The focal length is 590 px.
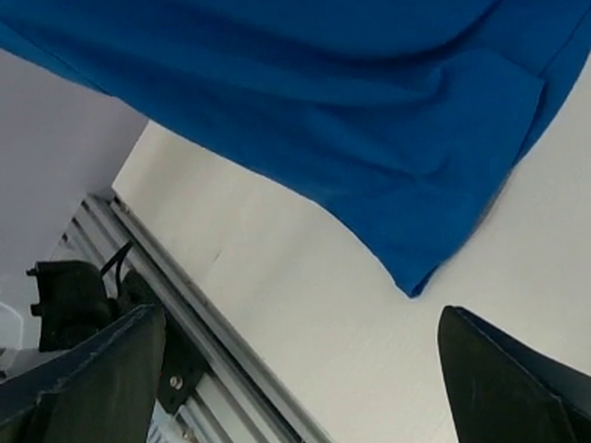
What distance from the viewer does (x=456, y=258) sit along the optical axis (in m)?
0.46

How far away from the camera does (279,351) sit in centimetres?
54.7

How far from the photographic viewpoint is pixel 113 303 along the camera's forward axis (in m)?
0.61

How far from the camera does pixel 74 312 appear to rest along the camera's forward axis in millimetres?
566

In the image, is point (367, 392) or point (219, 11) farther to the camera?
point (367, 392)

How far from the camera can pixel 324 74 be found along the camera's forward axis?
1.463ft

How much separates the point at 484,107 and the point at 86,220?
615mm

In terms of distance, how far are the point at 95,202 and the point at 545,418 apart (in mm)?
849

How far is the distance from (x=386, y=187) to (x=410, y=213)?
0.03 metres

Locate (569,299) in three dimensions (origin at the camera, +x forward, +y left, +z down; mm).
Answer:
(396, -186, 53)

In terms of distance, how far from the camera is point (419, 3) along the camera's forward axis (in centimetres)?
46.9

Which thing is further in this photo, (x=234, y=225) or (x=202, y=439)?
(x=234, y=225)

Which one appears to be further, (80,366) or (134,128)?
(134,128)

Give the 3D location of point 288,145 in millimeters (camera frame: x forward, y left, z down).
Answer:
(457, 5, -58)

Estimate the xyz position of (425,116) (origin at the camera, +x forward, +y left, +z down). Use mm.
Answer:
(481, -106, -85)

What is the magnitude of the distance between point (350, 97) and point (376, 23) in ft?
0.20

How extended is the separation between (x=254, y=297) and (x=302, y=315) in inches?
2.74

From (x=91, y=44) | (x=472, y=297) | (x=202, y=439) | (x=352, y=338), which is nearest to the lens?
(x=91, y=44)

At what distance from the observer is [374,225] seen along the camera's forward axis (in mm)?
497

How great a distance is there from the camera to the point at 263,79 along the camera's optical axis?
42.5cm

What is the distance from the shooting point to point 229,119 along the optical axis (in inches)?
17.09

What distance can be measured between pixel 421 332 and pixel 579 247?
0.435 ft

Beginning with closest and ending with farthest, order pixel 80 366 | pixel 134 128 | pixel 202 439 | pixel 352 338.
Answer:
1. pixel 80 366
2. pixel 352 338
3. pixel 202 439
4. pixel 134 128
